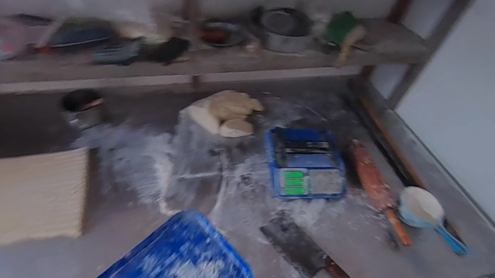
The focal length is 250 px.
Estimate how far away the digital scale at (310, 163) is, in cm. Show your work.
Endpoints: (268, 163), (344, 163)
Physical size ≈ 27.3 cm
Apparent size = 344 − 268 = 76 px
Distance = focal length × physical size / apparent size = 250 × 27.3 / 76 = 89.8 cm
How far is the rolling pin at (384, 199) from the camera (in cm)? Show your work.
Endpoints: (351, 140), (408, 246)
Physical size ≈ 40.8 cm
Apparent size = √((408 − 351)² + (246 − 140)²) = 120 px
Distance = focal length × physical size / apparent size = 250 × 40.8 / 120 = 85.0 cm
